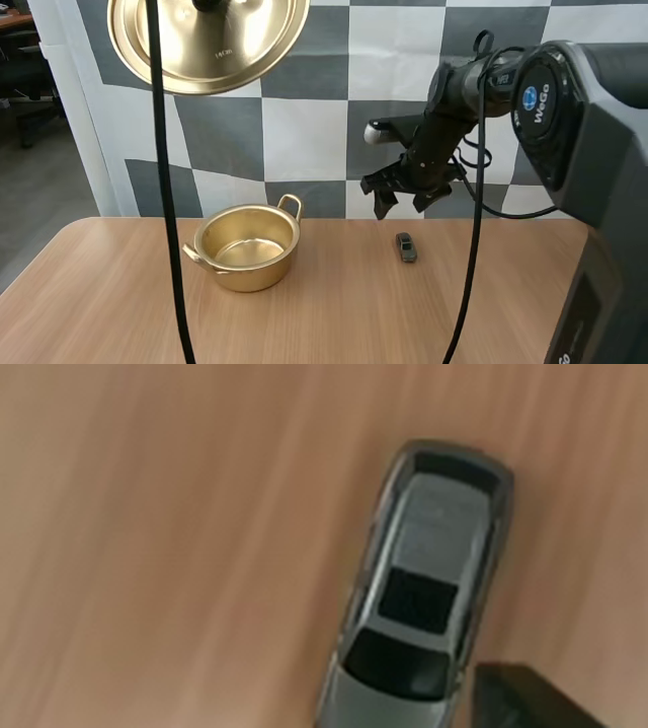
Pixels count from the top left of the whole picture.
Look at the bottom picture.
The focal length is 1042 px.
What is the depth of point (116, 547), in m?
0.223
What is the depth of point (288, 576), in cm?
22.1
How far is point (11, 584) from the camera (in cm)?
22.3
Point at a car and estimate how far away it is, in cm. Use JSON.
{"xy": [416, 606], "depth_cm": 19.8}
